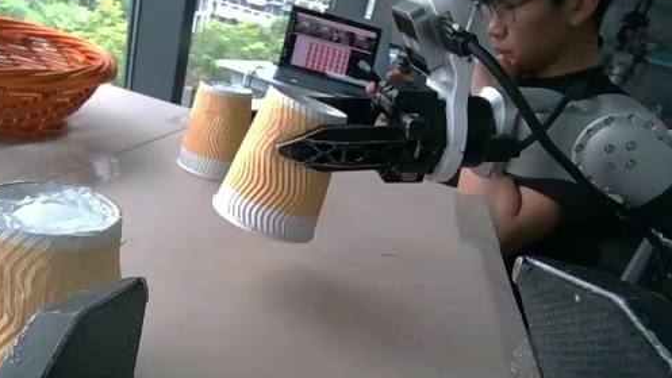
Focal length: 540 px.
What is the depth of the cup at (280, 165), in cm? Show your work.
Physical span ≈ 8.9 cm
Edges: (259, 230), (304, 96)
Span in the image = sqrt((304 - 259)^2 + (230 - 96)^2) = 141 px
Distance = focal length * physical span / span in the image = 540 * 8.9 / 141 = 34.1 cm
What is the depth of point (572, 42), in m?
0.803
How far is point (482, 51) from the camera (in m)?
0.319
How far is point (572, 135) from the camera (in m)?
0.380
